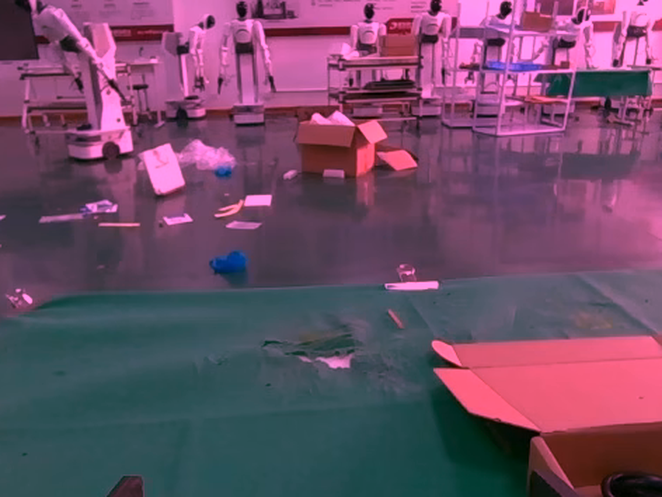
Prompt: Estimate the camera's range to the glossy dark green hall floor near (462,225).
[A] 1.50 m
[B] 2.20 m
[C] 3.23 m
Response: C

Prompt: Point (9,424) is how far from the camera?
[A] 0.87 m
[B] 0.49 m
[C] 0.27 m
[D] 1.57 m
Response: B

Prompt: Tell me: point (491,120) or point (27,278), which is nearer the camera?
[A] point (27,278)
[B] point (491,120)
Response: A

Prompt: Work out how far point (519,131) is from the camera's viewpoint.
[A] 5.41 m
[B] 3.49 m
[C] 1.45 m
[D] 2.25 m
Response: A

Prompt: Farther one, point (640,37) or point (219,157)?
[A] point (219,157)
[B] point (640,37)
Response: B

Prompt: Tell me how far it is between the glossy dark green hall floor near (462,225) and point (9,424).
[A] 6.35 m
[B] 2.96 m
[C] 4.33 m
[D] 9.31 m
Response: B

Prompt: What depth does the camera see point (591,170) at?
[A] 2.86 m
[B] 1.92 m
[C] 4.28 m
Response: C

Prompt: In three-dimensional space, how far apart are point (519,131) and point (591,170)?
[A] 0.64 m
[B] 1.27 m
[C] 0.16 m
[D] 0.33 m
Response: B

